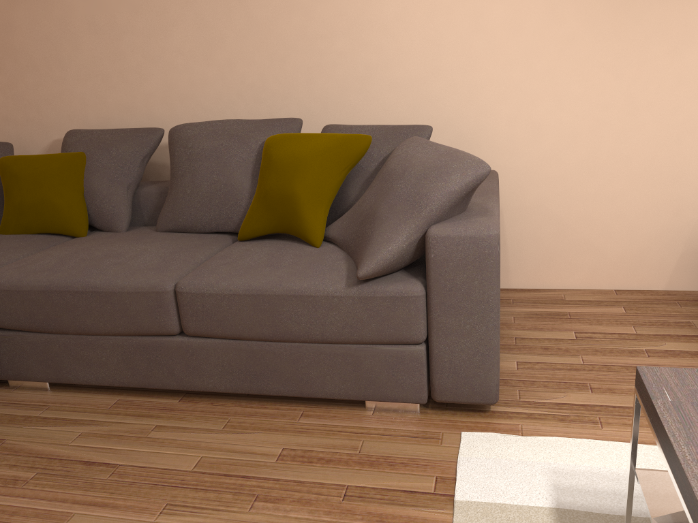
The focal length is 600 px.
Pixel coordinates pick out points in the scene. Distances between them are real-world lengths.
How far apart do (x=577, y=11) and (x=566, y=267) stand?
4.56 feet

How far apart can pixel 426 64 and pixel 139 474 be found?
2494 mm

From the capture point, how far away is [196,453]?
2246mm

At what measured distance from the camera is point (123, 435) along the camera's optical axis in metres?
2.40

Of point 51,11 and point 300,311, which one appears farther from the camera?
point 51,11

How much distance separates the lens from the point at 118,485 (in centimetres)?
210

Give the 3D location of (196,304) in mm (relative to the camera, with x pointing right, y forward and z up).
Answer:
(-616, 2445, -172)

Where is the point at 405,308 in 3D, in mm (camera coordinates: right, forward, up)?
(212, 2247, -176)

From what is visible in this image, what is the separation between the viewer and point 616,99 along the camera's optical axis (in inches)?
125

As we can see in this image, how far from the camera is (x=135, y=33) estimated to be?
3.66m

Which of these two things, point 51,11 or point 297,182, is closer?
point 297,182

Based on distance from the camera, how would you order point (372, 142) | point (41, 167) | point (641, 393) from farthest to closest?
point (41, 167), point (372, 142), point (641, 393)

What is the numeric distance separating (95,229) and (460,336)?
93.0 inches

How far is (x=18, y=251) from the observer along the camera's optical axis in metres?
3.06

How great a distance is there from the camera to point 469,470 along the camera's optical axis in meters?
2.03

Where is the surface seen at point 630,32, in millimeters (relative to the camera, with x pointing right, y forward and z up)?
(1433, 3073, 1166)

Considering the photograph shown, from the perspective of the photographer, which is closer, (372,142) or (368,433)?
(368,433)

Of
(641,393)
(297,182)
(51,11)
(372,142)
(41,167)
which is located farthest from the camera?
(51,11)

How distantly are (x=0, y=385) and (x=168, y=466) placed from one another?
125 cm

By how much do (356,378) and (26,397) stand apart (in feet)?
5.11

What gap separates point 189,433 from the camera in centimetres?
238

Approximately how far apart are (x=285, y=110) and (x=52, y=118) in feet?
5.31

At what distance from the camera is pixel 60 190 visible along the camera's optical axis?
3332 mm
